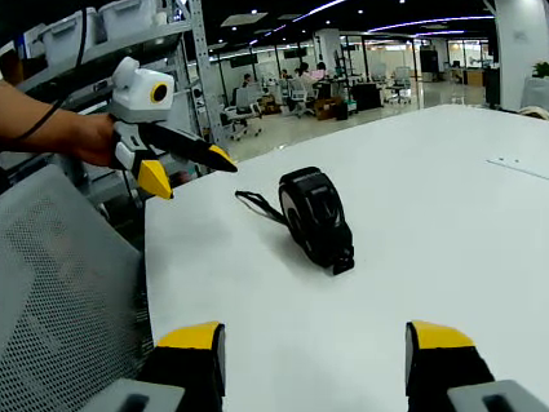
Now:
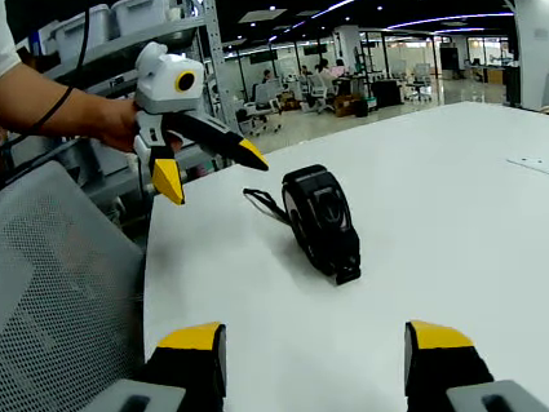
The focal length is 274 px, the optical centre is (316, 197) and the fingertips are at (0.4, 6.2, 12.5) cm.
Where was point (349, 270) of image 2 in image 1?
[345, 261]
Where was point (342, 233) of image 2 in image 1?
[336, 228]
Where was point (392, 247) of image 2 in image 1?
[383, 244]
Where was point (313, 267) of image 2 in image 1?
[310, 262]
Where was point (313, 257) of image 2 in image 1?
[310, 251]
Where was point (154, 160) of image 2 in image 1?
[140, 163]
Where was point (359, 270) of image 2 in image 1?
[353, 261]
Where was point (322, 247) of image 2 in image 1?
[319, 241]
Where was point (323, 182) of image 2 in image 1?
[319, 182]
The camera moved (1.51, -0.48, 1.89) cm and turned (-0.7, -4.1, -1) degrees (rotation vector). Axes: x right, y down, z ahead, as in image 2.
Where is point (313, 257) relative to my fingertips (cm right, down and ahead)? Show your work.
Match in image 1: (310, 251)
Lens distortion: small
Corrected for the turn = (310, 251) rotated by (0.7, 4.1, 1) degrees = (329, 248)
Shift in x = 329 - 313 = 16 px
Pixels from centre = 329 - 316 = 13 px
Depth = (focal length × move right - pixels from centre × move ahead) / shift = (274 × 1.51 - 13 × 1.89) / 16 = (413.74 - 24.57) / 16 = 389.17 / 16 = 24.3 cm
Right of the camera = (x - centre x) × depth / focal length = (313 - 316) × 24.3 / 274 = -0.3 cm
Down from the camera = (y - centre y) × depth / focal length = (257 - 197) × 24.3 / 274 = 5.3 cm
Offset = (right, down, depth) - fingertips = (-0.3, 5.3, 24.3) - (0.4, 6.2, 12.5) = (-0.7, -0.9, 11.8) cm
Between the fingers? no
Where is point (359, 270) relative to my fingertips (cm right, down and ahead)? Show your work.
Match in image 1: (353, 261)
Lens distortion: small
Corrected for the turn = (353, 261) rotated by (0.7, 4.1, 1) degrees = (372, 259)
Shift in x = 372 - 359 = 13 px
Pixels from centre = 372 - 316 = 56 px
Depth = (focal length × move right - pixels from centre × move ahead) / shift = (274 × 1.51 - 56 × 1.89) / 13 = (413.74 - 105.84) / 13 = 307.9 / 13 = 23.7 cm
Right of the camera ≈ 3.8 cm
Down from the camera ≈ 6.5 cm
Offset = (right, down, depth) - fingertips = (3.8, 6.5, 23.7) - (0.4, 6.2, 12.5) = (3.4, 0.3, 11.2) cm
Between the fingers? no
